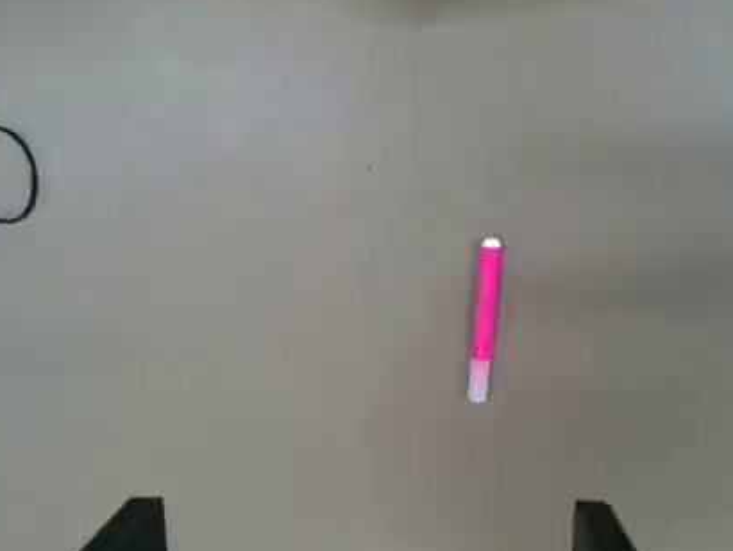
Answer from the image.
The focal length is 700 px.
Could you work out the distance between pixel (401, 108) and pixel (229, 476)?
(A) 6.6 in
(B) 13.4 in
B

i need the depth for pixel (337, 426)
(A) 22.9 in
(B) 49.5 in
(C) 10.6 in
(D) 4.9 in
A

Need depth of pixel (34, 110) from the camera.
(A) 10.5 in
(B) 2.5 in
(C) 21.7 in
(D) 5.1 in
C

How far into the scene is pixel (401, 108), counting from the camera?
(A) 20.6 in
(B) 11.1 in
A

